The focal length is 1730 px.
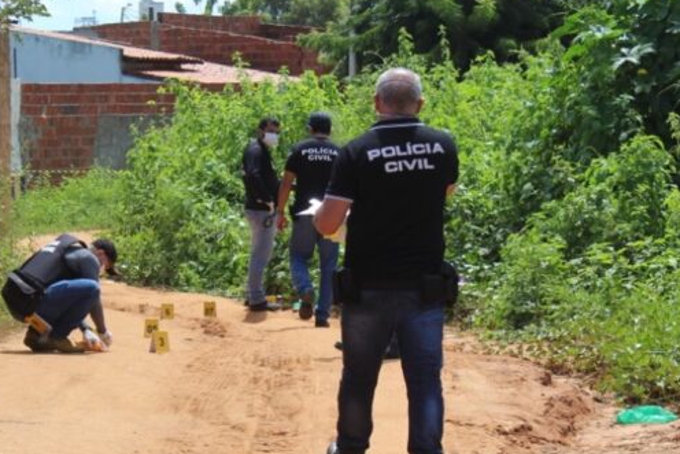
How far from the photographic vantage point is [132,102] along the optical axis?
3080 centimetres

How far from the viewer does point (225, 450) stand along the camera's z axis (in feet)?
31.3

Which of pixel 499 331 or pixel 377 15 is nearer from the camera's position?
pixel 499 331

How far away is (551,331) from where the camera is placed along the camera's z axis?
558 inches

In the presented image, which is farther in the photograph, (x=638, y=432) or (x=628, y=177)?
(x=628, y=177)

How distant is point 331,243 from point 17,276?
3.16 meters

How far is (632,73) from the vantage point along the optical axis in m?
17.3

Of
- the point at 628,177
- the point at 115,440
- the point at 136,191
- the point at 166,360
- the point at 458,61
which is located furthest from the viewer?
the point at 458,61

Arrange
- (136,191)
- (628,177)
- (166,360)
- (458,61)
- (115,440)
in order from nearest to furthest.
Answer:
1. (115,440)
2. (166,360)
3. (628,177)
4. (136,191)
5. (458,61)

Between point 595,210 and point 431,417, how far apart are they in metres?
7.94

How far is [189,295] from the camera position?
18685 mm

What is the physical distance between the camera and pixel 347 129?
20.0m

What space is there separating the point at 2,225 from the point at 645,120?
6.54 m

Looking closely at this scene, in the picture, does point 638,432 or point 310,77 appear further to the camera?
point 310,77

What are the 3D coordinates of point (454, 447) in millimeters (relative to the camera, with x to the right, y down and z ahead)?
(658, 1269, 9953)

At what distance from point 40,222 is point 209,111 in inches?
171

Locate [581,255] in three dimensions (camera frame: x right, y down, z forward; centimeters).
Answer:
(217, 26, 1575)

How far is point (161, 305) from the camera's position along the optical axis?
17416 mm

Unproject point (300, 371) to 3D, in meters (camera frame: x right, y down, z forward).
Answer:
(-0.29, 1.07, 12.78)

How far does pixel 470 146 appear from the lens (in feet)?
60.7

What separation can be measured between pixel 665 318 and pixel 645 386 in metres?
0.56

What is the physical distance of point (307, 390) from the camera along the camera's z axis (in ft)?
38.8

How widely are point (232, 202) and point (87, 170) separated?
10050 mm
